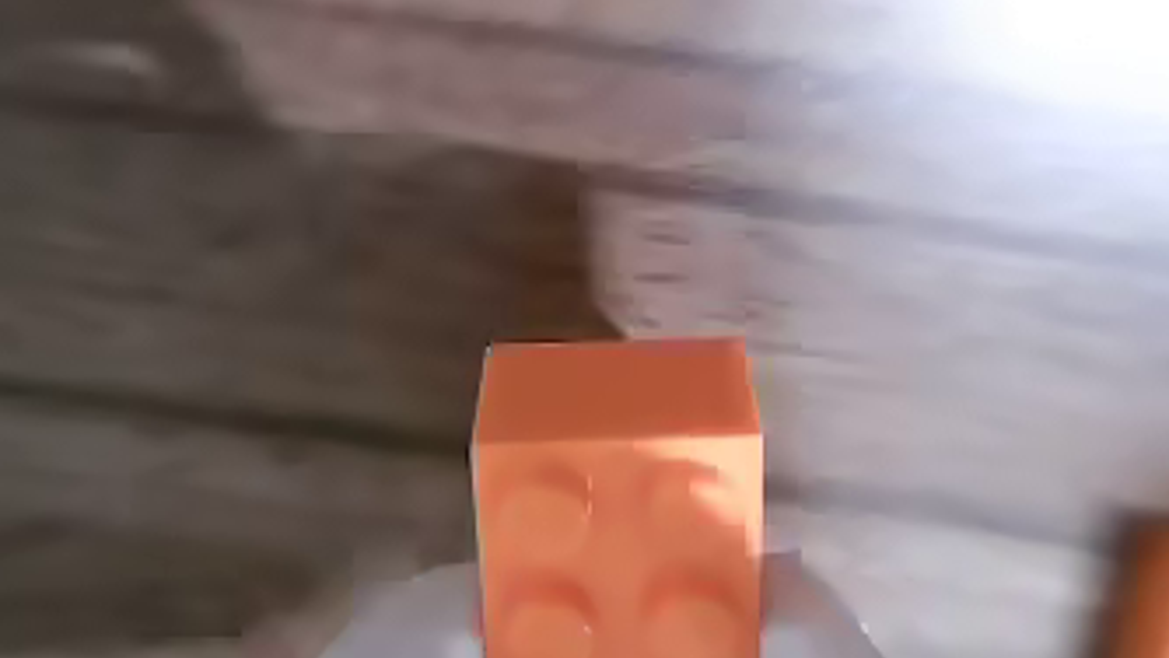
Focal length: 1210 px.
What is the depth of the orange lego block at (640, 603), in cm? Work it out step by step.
Actual span ≈ 1.9 cm
Edge pixels: (484, 603), (757, 603)
Apparent span = 757 − 484 = 273 px
Depth = focal length × actual span ÷ apparent span = 1210 × 1.9 ÷ 273 = 8.4 cm
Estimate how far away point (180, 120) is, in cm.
8.8
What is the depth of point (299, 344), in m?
0.094
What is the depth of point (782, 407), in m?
0.097
